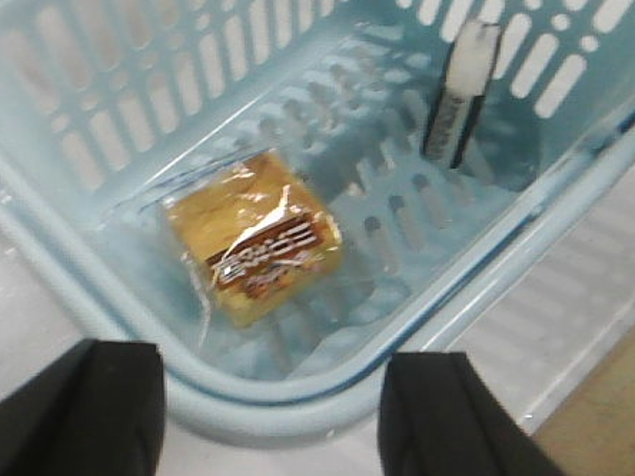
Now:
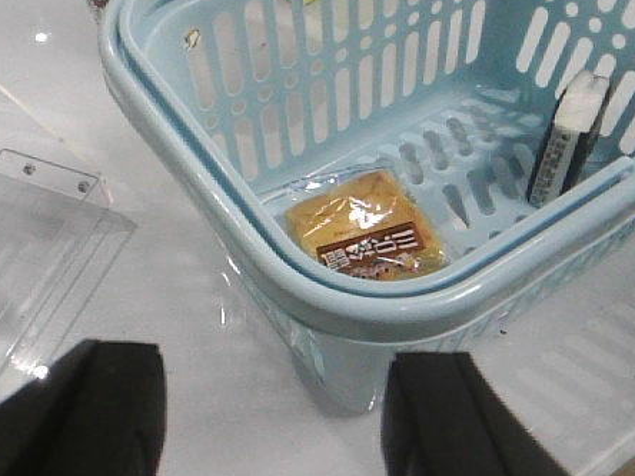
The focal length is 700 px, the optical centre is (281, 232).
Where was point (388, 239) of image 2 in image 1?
[283, 237]
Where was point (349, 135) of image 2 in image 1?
[226, 99]
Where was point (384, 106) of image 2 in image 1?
[260, 63]
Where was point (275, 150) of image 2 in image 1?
[143, 133]
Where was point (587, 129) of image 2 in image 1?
[480, 91]
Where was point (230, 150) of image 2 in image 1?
[89, 145]
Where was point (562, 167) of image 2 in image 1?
[457, 127]
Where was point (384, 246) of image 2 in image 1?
[279, 246]
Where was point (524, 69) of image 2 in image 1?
[406, 4]
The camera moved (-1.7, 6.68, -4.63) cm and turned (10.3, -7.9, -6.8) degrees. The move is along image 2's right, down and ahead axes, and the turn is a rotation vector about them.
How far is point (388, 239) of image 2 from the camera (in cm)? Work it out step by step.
In image 1: (283, 237)
Lens distortion: small
Corrected for the turn = (283, 237) rotated by (-10.3, 7.9, 6.8) degrees = (373, 371)
Shift in y = 371 - 239 = 132 px
Pixels from centre = 371 - 232 = 139 px
Depth = (focal length · move down - pixels from centre · move ahead) / shift = (700 · 6.68 - 139 · (-4.63)) / 132 = (4676 - (-643.57)) / 132 = 5319.57 / 132 = 40.3 cm
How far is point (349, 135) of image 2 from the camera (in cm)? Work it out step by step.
In image 1: (226, 99)
Lens distortion: small
Corrected for the turn = (226, 99) rotated by (-10.3, 7.9, 6.8) degrees = (331, 227)
Shift in y = 227 - 135 = 92 px
Pixels from centre = 227 - 232 = -5 px
Depth = (focal length · move down - pixels from centre · move ahead) / shift = (700 · 6.68 - (-5) · (-4.63)) / 92 = (4676 - 23.15) / 92 = 4652.85 / 92 = 50.6 cm
